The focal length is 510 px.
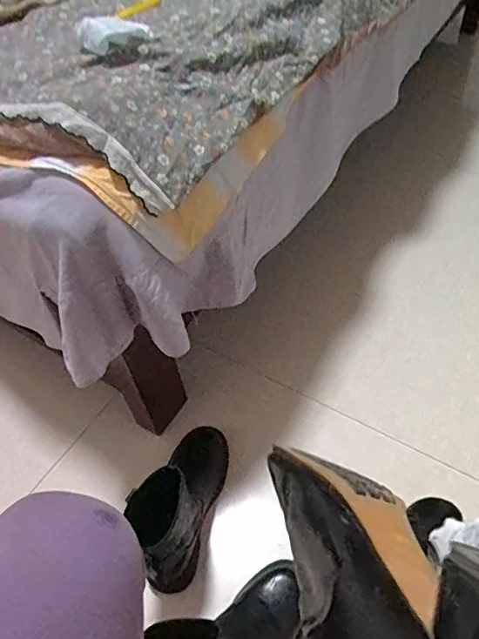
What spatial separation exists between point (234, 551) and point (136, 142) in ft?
2.182

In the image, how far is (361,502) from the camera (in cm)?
32.5

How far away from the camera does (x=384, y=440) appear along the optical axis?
926 mm

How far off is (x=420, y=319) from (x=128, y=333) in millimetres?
674

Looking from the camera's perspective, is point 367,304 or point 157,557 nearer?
point 157,557

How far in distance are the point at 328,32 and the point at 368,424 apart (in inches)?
25.91

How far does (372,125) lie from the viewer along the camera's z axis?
1067mm

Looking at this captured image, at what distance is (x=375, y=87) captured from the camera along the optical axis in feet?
3.165

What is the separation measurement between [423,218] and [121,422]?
2.852ft

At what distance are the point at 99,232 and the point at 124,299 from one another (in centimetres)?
10.6

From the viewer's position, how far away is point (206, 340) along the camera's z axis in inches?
40.23

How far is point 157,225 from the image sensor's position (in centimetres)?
57.6

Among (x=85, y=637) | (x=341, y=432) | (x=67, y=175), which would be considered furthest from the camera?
(x=341, y=432)

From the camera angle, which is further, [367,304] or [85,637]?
[367,304]

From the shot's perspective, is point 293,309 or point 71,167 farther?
point 293,309

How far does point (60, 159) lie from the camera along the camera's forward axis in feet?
1.847

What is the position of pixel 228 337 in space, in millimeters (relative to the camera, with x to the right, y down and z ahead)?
(-22, 37, 1042)

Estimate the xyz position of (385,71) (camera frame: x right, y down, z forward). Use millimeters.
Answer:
(278, -473, 969)

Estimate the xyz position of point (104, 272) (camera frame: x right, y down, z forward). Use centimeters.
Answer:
(-15.9, -5.6, 59.8)

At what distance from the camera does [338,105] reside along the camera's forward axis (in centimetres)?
83.3

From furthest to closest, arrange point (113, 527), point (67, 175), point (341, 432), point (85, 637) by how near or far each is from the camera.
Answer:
1. point (341, 432)
2. point (67, 175)
3. point (113, 527)
4. point (85, 637)

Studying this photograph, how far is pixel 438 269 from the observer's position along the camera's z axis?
1152 millimetres

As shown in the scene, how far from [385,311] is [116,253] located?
0.706m
